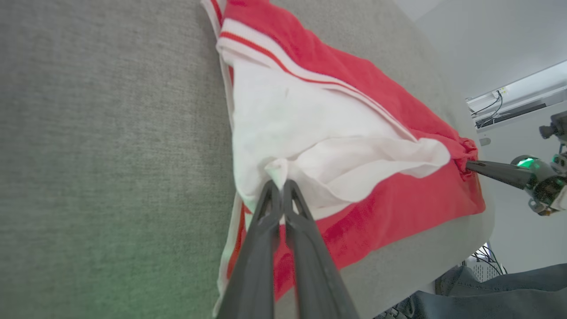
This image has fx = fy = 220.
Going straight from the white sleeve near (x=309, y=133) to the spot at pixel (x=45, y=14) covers 13.2 cm.
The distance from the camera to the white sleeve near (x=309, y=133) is 12.3 cm.
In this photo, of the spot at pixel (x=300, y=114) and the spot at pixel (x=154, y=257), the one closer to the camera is the spot at pixel (x=154, y=257).
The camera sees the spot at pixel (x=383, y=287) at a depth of 18.2 cm.
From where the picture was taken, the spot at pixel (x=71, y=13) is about 9.4 cm away.
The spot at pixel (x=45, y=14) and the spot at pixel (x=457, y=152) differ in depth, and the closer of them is the spot at pixel (x=45, y=14).
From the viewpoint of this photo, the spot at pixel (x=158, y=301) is 9.6 cm away.
